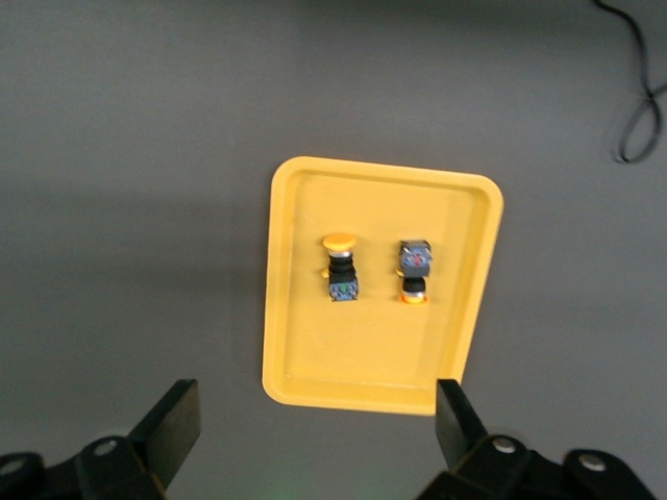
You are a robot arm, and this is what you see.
Between the point at 402,141 and the point at 36,350, the one closer to the camera is the point at 402,141.
The distance between the lens and the point at 331,189 is 48.2 cm.
Along the camera's viewing axis, the point at 72,189 is 48.2 cm out.
